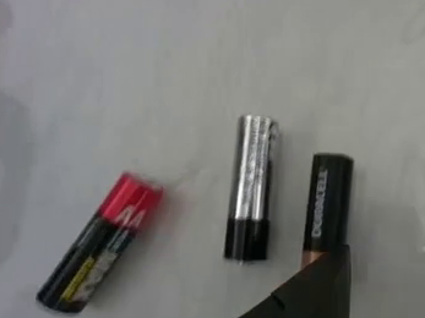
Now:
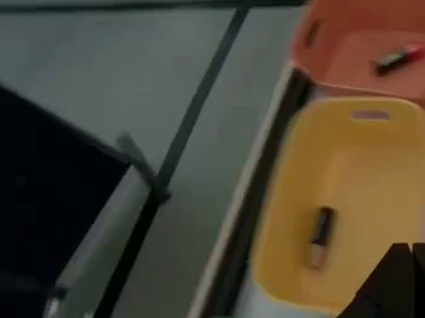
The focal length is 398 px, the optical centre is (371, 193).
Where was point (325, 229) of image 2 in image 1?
out of view
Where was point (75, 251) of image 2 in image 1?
out of view
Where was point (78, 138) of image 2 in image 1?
out of view
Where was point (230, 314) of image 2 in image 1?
out of view
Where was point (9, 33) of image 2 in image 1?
out of view
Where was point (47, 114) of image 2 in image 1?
out of view
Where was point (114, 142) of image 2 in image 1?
out of view
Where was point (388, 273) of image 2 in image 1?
on the gripper
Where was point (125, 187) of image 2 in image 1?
out of view
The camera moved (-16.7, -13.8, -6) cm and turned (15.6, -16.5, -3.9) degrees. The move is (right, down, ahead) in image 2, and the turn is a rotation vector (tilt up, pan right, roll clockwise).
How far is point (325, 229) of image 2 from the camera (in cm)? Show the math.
In image 1: out of view, so can't triangulate
Depth by eye: about 31.0 cm
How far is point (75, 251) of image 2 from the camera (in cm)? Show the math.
In image 1: out of view, so can't triangulate
Depth by eye: about 141.8 cm
